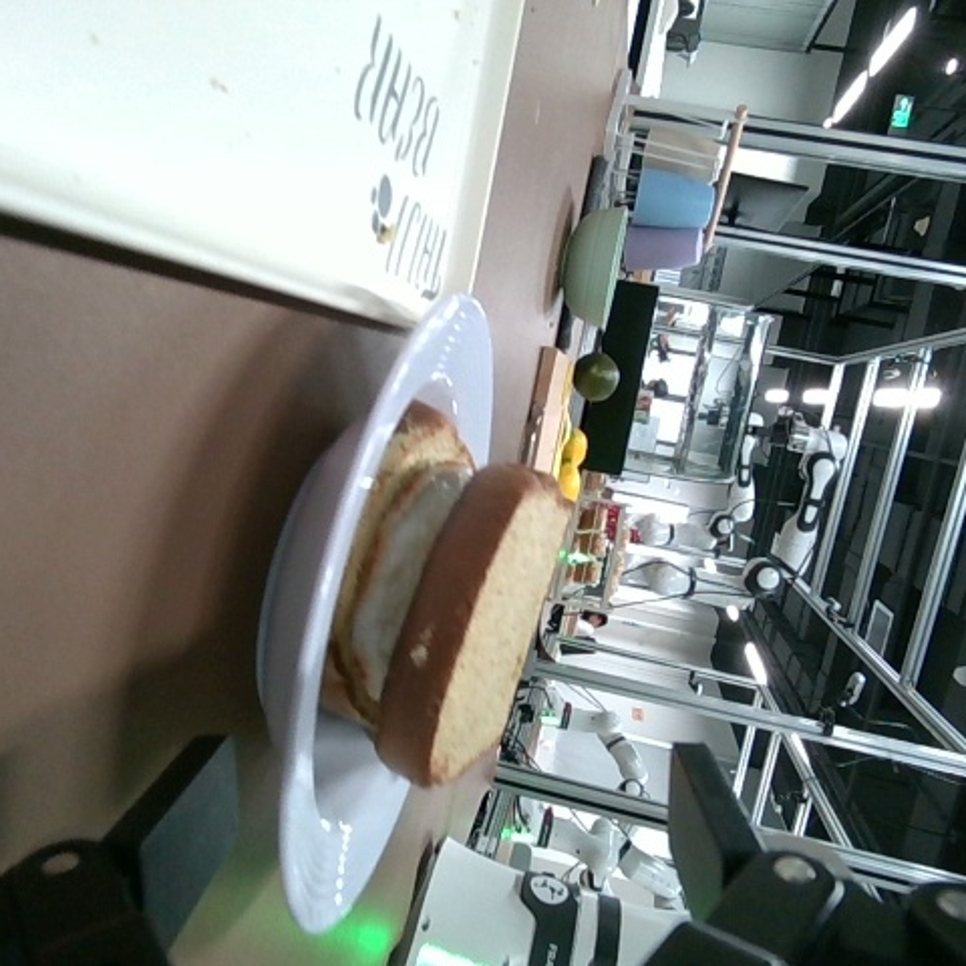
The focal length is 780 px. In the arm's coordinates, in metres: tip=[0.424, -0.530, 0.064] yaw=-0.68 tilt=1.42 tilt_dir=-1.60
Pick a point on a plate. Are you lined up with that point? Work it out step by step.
Plate: pixel (343, 799)
Where the gripper would land if it went straight down: (133, 706)
Gap right in the image ≈ 0.010 m
Gap up in the image ≈ -0.121 m
Image right, in the arm's axes = (cos(yaw), sin(yaw)) = (cos(-0.68), sin(-0.68)) = (0.778, -0.629)
Image up, in the arm's axes = (-sin(yaw), cos(yaw)) = (0.629, 0.778)
Move = gap right · image right + gap up · image up = 0.010 · (0.778, -0.629) + (-0.121) · (0.629, 0.778) = (-0.068, -0.100) m
Target = tip + move = (0.424, -0.530) + (-0.068, -0.100) = (0.356, -0.630) m
Distance to move = √((-0.068)² + (-0.100)²) = 0.121 m
Lined up (within 0.02 m)? 0.121 ≥ 0.02, so no
